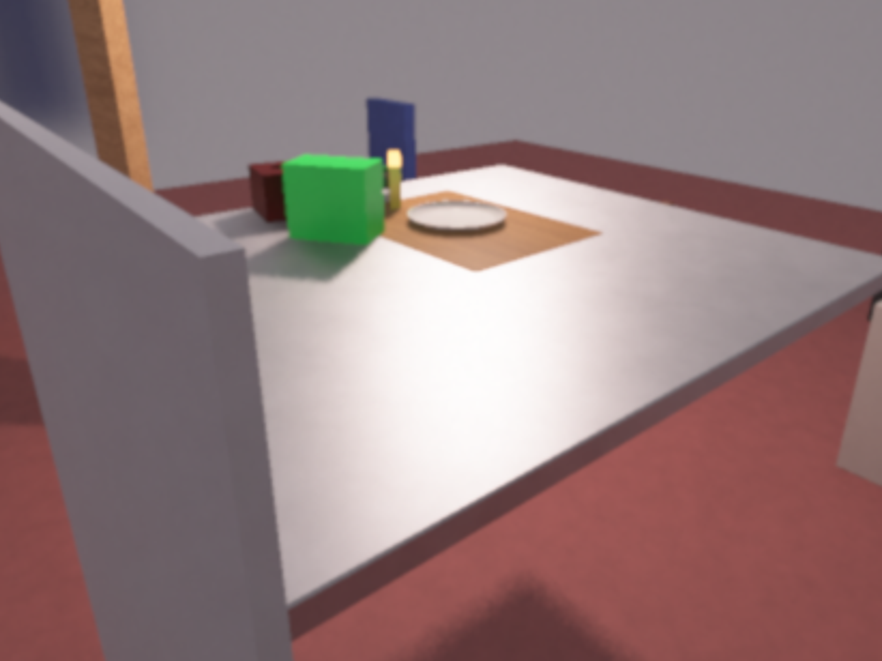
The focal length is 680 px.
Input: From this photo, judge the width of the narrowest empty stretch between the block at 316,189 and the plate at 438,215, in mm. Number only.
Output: 48
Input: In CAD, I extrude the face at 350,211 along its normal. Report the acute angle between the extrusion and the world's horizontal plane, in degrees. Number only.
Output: 0
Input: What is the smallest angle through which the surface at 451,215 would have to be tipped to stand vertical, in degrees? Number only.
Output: 88
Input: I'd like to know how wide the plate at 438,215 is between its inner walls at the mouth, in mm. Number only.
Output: 158
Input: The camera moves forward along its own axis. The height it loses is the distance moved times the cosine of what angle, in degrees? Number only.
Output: 65
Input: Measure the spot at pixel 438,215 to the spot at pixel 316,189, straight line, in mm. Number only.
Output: 232
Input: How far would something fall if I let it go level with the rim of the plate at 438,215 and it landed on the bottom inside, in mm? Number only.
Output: 10
